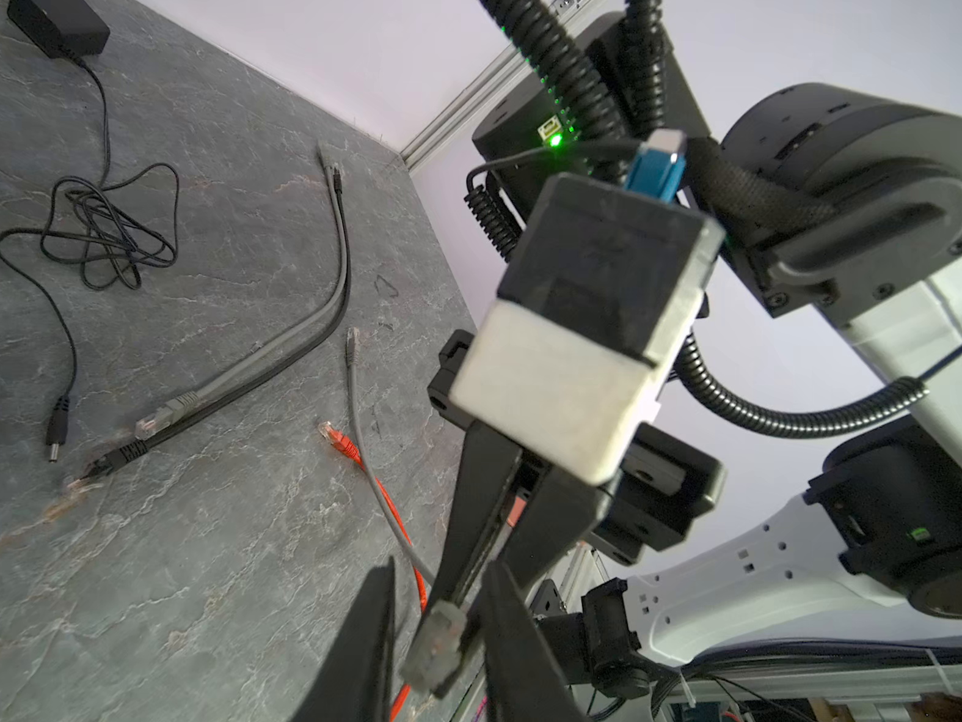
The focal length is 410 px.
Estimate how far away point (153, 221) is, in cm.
33.0
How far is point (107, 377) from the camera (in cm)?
25.9
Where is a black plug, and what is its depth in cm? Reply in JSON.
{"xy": [57, 423], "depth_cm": 22.5}
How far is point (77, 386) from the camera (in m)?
0.245
